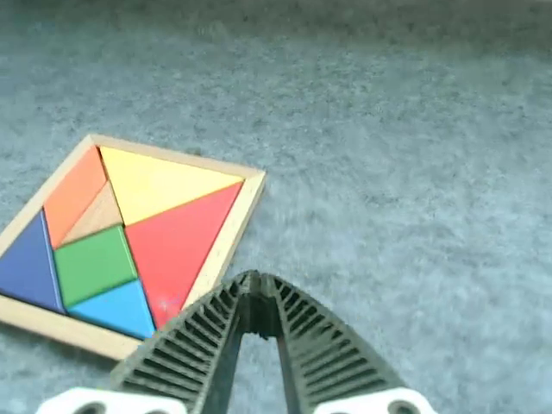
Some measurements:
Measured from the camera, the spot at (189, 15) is 36.1 cm away.
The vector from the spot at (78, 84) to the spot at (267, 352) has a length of 25.0 cm.
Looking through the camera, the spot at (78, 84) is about 29.7 cm away.
